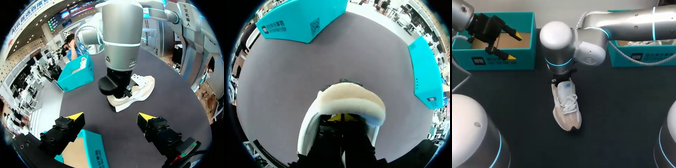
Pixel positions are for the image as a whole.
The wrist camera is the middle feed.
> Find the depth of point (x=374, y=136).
2.4 inches
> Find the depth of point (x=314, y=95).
5.6 inches
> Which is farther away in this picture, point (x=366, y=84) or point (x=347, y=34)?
Point (x=347, y=34)
